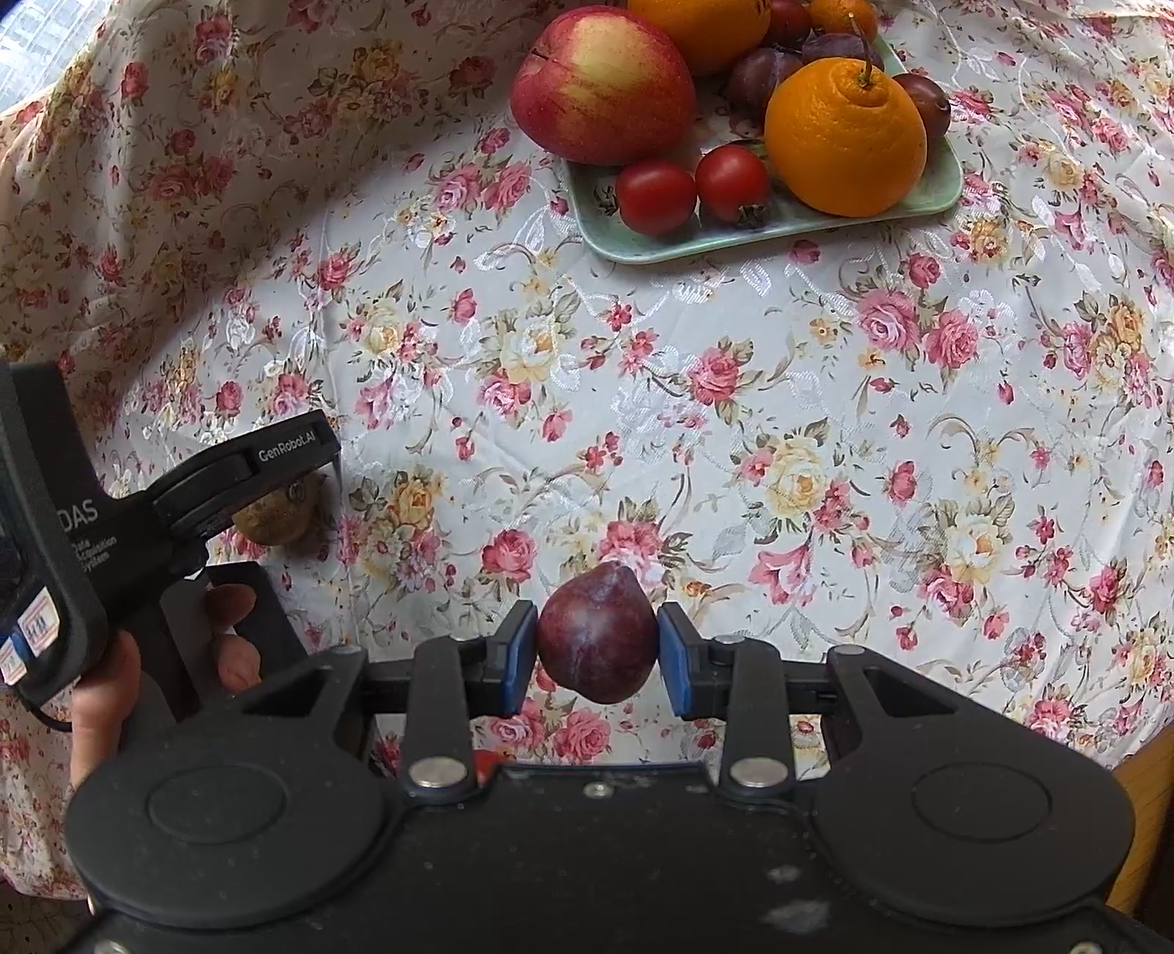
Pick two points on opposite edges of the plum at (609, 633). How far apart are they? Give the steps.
Real size ≈ 2.8 cm
Opposite edges: (544, 667), (652, 611)
Size in the image = √((652 − 544)² + (667 − 611)²) = 122 px
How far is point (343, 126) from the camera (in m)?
0.23
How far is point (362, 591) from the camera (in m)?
0.24
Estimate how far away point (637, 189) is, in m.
0.19
